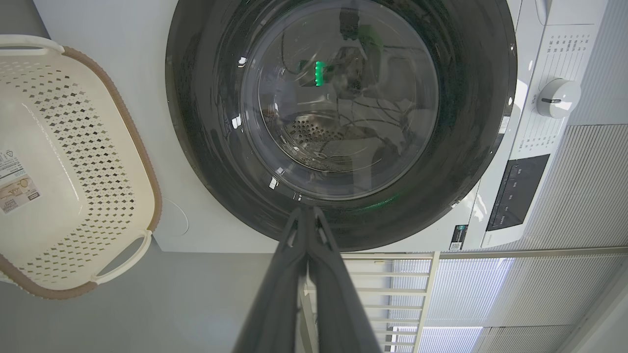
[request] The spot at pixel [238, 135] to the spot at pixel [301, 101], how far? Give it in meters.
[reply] Approximately 0.11 metres.
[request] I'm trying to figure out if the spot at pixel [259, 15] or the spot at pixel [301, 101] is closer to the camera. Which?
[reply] The spot at pixel [259, 15].
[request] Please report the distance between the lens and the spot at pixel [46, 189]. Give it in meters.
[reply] Approximately 0.34 metres.
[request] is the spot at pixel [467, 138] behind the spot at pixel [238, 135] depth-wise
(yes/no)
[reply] No.
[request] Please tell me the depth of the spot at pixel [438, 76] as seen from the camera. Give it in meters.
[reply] Approximately 0.30 metres.
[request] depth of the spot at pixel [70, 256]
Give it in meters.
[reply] Approximately 0.32 metres.
